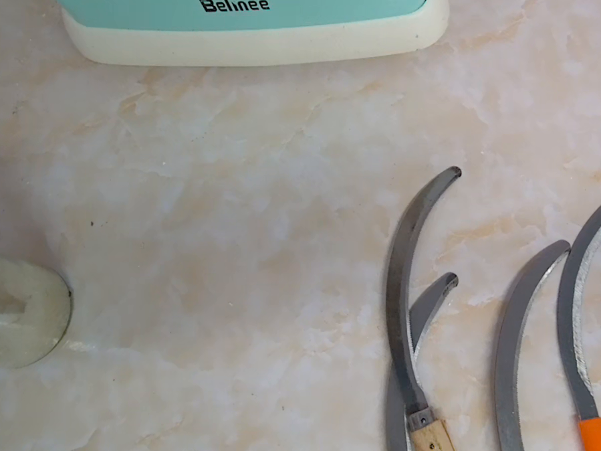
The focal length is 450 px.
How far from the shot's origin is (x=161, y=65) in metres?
0.376

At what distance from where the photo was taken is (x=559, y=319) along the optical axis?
0.860 ft

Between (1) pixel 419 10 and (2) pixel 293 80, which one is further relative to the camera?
(2) pixel 293 80

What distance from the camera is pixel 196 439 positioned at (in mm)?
299

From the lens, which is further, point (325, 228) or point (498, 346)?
point (325, 228)

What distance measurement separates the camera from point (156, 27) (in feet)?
1.146

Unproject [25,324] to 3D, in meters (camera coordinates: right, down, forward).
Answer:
(-0.157, 0.057, 0.315)

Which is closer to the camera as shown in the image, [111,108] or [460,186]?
[460,186]

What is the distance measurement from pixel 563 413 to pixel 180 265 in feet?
0.893

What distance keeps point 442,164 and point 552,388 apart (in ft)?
0.534

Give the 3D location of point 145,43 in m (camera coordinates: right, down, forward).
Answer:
(-0.101, -0.118, 0.363)

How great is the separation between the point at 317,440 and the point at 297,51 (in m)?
0.251

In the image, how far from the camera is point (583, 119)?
0.299 m

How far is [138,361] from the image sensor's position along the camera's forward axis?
324mm

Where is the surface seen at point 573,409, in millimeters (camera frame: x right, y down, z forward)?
(171, 109, 244)

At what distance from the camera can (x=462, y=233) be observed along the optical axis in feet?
0.971

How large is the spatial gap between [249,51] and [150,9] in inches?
2.46

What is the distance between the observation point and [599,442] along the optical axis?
9.02 inches

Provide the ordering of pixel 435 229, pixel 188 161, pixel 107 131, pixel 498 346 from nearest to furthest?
pixel 498 346 < pixel 435 229 < pixel 188 161 < pixel 107 131

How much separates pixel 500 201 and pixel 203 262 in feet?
0.693

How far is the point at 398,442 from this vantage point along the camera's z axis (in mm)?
262

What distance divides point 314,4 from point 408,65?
0.083 metres

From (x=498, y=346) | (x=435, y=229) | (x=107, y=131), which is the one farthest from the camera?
(x=107, y=131)
